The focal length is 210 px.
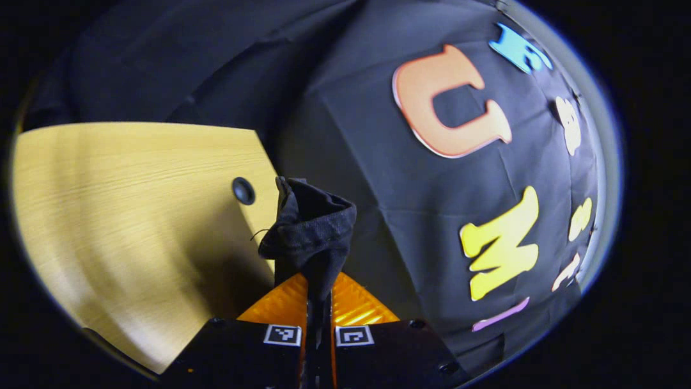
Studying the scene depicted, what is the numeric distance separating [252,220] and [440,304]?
0.591m

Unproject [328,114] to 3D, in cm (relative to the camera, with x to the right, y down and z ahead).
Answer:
(-3.5, -19.7, 41.3)

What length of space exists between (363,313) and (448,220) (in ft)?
1.451

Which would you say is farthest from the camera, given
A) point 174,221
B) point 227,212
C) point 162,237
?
point 227,212

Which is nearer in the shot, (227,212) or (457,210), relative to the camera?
(227,212)

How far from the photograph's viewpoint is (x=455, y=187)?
436 millimetres

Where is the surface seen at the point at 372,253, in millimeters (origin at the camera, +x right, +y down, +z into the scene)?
(69, 165, 488)

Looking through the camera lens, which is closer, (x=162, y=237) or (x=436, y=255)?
(x=162, y=237)

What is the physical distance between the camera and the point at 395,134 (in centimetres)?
41.8

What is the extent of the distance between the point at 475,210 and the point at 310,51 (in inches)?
23.95

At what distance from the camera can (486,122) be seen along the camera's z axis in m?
0.395

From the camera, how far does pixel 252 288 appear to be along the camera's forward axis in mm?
235

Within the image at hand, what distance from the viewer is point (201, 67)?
33.7 cm

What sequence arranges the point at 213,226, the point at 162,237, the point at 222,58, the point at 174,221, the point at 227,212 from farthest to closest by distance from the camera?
the point at 222,58, the point at 227,212, the point at 213,226, the point at 174,221, the point at 162,237

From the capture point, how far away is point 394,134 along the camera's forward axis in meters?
0.418

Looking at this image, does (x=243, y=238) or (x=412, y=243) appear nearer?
(x=243, y=238)

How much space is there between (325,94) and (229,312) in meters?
0.483

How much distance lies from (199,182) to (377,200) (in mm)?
352

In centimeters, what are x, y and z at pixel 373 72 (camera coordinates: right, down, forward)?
(7.3, -31.4, 38.9)

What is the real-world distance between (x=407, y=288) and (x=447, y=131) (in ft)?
1.556

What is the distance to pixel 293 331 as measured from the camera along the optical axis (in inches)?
2.39

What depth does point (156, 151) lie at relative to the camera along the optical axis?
0.551 feet

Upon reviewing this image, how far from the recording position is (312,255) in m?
0.117
